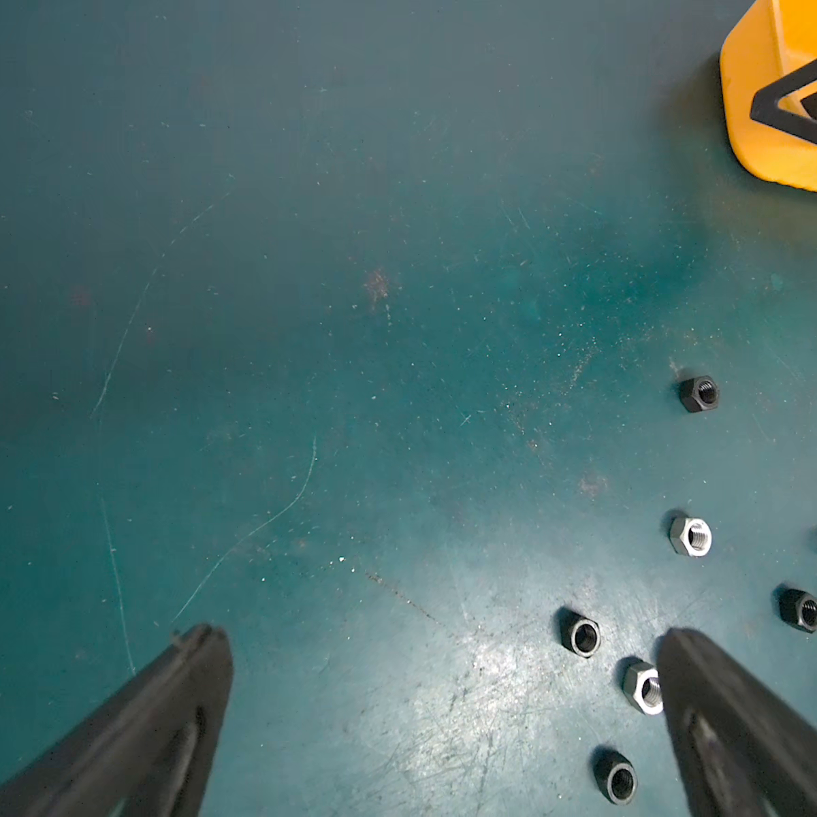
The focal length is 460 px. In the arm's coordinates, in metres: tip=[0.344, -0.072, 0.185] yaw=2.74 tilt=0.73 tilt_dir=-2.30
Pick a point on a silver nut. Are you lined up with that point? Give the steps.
Silver nut: at (692, 536)
Where the gripper would land, going straight down: (360, 558)
Gap right in the picture: about 0.230 m
Gap up in the picture: about 0.006 m
Picture right, in the arm's axes = (cos(yaw), sin(yaw)) = (cos(2.74), sin(2.74)) = (-0.920, 0.391)
Picture up, in the arm's axes = (-sin(yaw), cos(yaw)) = (-0.391, -0.920)
Move = gap right * picture right + gap up * picture up = 0.230 * (-0.920, 0.391) + 0.006 * (-0.391, -0.920) = (-0.214, 0.084) m
Goal = tip + move = (0.344, -0.072) + (-0.214, 0.084) = (0.130, 0.012) m
Length of the move = sqrt((-0.214)^2 + 0.084^2) = 0.230 m
Lined up (within 0.02 m)? 0.230 >= 0.02, so no
